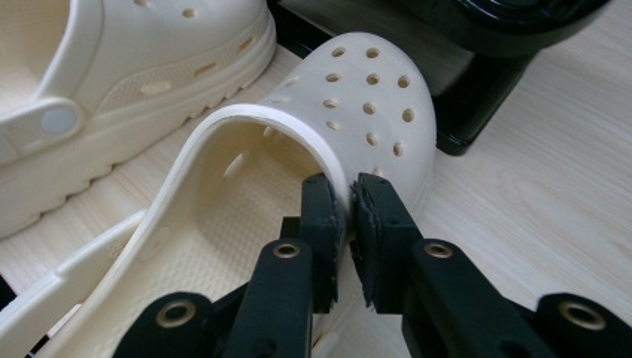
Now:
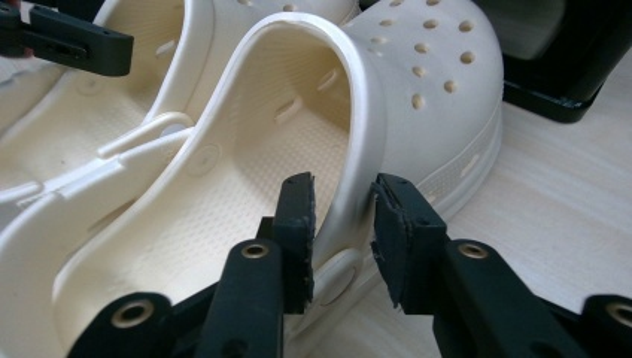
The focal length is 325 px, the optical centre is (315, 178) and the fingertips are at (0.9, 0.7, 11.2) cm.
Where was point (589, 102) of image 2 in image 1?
[470, 141]
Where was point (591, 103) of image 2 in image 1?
[471, 142]
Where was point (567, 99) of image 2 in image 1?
[456, 138]
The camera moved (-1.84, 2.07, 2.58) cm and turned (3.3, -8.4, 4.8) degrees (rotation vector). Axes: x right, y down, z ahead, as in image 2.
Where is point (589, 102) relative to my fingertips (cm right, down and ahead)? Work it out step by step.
Match in image 1: (470, 141)
Lens distortion: small
With the camera's turn undone = (470, 141) rotated by (-3.3, 8.4, -4.8) degrees = (529, 142)
Disparity in x = 529 − 589 = -60 px
Pixels from centre = 529 − 315 = 214 px
Depth = (focal length × move right − pixels from centre × move ahead) / disparity = (325 × (-1.84) − 214 × 2.58) / (-60) = (-598 − 552.12) / (-60) = -1150.12 / (-60) = 19.2 cm
Right of the camera ≈ 16.4 cm
Down from the camera ≈ -4.6 cm
From the fingertips = (right, down, depth) − fingertips = (16.4, -4.6, 19.2) − (0.9, 0.7, 11.2) = (15.5, -5.3, 8.0) cm
Between the fingers? no
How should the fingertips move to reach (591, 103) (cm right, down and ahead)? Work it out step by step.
Match in image 1: (471, 142)
Lens distortion: small
With the camera's turn undone = (471, 142) rotated by (-3.3, 8.4, -4.8) degrees = (530, 143)
Disparity in x = 530 − 591 = -61 px
Pixels from centre = 530 − 315 = 215 px
Depth = (focal length × move right − pixels from centre × move ahead) / disparity = (325 × (-1.84) − 215 × 2.58) / (-61) = (-598 − 554.7) / (-61) = -1152.7 / (-61) = 18.9 cm
Right of the camera ≈ 16.2 cm
Down from the camera ≈ -4.4 cm
From the fingertips = (right, down, depth) − fingertips = (16.2, -4.4, 18.9) − (0.9, 0.7, 11.2) = (15.3, -5.1, 7.7) cm
Between the fingers? no
